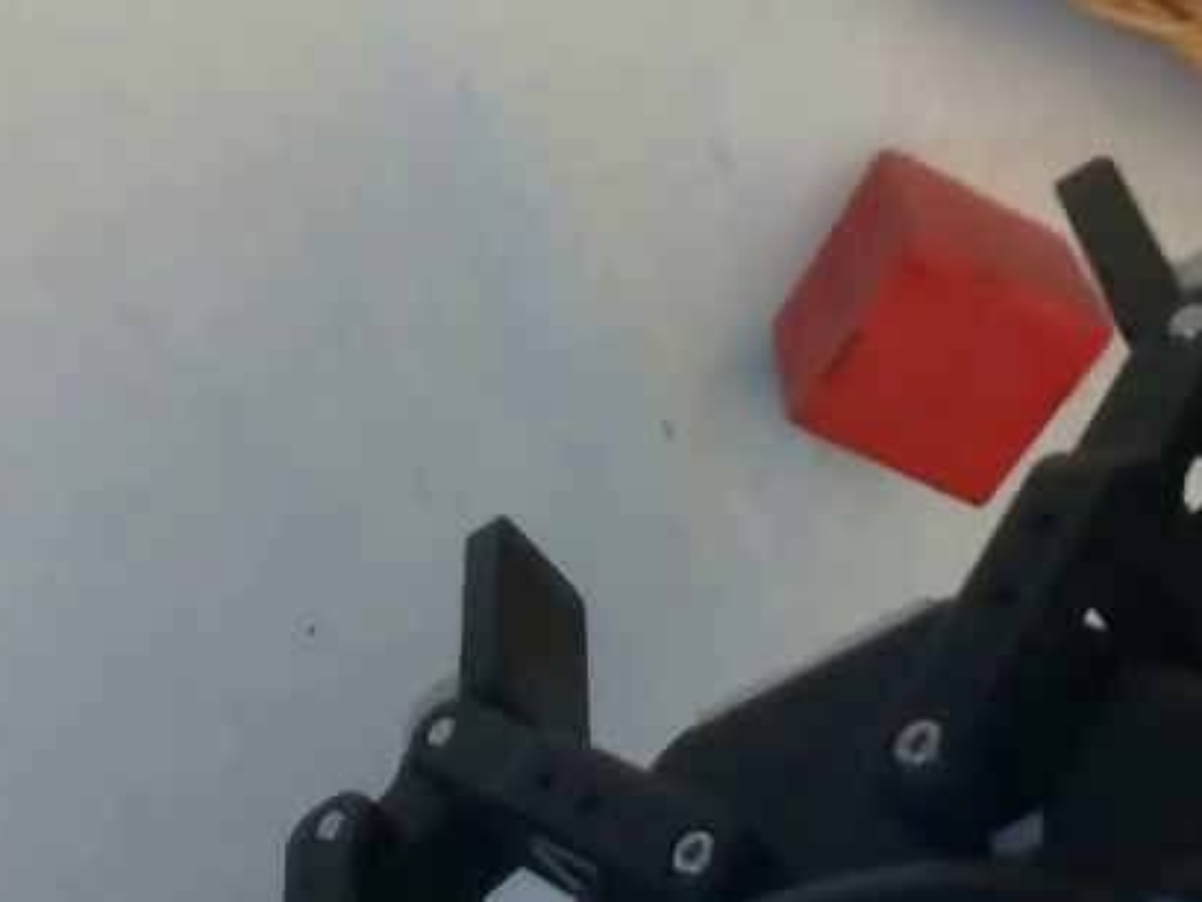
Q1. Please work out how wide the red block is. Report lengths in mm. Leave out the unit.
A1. 65

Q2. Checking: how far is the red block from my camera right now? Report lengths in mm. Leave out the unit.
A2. 366

